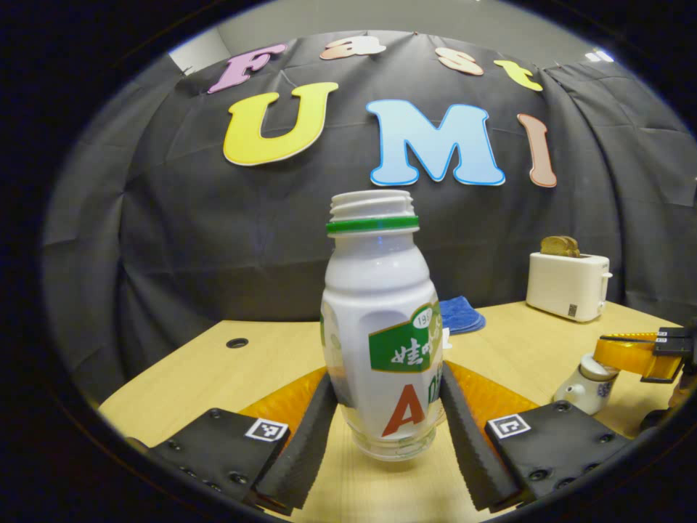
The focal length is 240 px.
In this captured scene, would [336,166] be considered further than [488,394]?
Yes

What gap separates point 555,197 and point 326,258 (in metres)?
0.736

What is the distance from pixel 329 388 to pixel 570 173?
947 millimetres

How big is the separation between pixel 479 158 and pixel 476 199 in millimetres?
140

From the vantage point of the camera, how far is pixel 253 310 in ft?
2.007

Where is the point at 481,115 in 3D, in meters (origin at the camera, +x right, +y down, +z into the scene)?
(0.384, -0.525, 0.491)

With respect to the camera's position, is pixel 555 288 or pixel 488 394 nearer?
pixel 488 394

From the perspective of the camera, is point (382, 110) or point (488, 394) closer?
point (488, 394)

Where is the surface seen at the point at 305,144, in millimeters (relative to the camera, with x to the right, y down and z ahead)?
(-130, -358, 555)

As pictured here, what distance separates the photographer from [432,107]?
511mm

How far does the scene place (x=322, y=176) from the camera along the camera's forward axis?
0.563 meters

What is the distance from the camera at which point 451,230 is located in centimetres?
54.1

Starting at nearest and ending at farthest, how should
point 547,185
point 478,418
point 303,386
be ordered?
point 478,418, point 303,386, point 547,185

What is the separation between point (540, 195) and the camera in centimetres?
49.5

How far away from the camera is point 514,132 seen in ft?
1.584

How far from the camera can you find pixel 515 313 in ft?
1.541

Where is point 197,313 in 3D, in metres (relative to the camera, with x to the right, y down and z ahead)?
(-0.513, 0.187, 0.637)

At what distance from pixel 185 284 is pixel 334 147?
2.180 ft

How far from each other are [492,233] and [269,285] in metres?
0.618

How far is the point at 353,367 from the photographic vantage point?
0.088m

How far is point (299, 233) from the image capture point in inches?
22.72

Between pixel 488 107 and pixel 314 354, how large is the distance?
3.046 ft

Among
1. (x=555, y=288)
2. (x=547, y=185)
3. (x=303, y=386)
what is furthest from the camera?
(x=547, y=185)
